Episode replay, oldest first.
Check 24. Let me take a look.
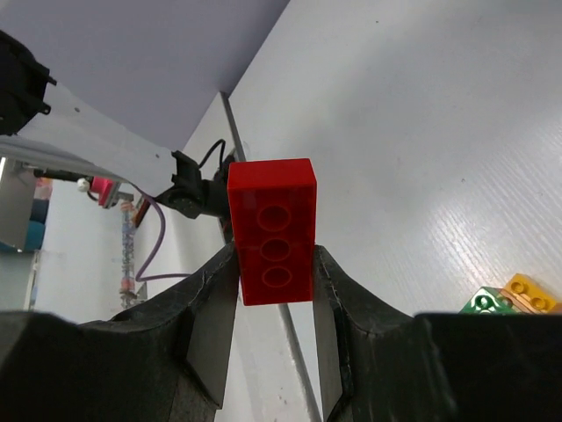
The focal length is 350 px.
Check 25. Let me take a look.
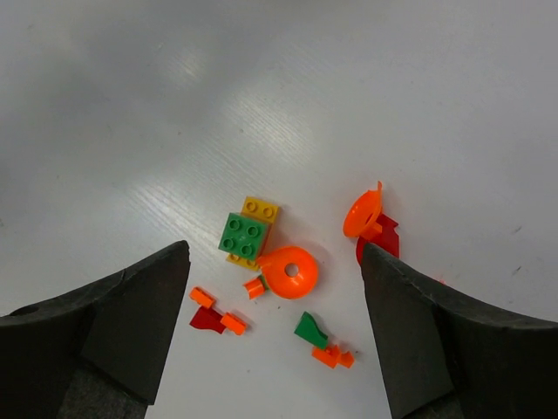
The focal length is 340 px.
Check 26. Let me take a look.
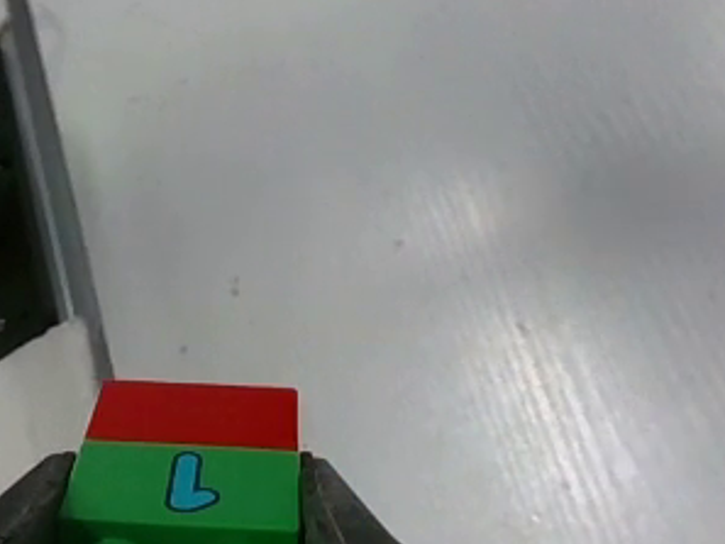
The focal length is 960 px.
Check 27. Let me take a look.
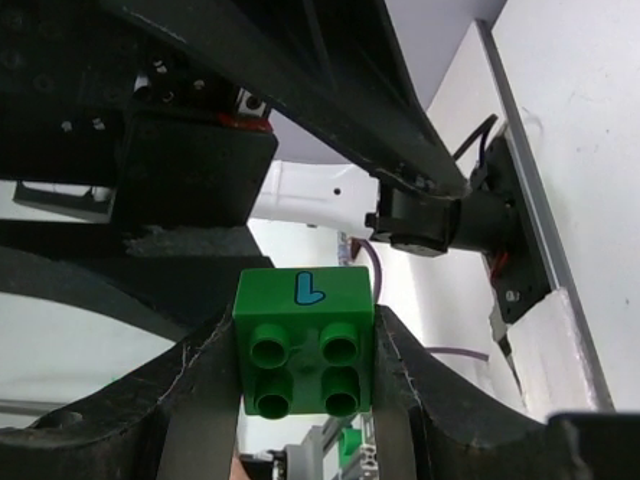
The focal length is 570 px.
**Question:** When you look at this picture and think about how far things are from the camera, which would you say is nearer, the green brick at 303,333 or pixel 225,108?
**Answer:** green brick at 303,333

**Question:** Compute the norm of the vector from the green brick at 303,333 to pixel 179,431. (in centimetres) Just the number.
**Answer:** 4.8

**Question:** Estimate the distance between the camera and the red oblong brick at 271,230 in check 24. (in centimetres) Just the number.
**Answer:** 13.1

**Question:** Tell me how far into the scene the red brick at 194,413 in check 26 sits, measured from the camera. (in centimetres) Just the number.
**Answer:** 14.0

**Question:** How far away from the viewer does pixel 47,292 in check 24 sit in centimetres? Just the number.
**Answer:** 217.1

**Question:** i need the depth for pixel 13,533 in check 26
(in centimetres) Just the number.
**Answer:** 10.1

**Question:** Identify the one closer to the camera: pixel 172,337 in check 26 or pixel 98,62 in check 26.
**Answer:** pixel 172,337 in check 26

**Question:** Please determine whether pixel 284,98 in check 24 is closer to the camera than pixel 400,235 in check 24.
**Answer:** nope

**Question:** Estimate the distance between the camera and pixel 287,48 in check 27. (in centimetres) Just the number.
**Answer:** 12.5

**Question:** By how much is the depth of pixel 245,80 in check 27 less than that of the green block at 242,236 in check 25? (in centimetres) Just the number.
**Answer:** 16.0

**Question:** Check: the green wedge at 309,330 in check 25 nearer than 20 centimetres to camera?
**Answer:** nope

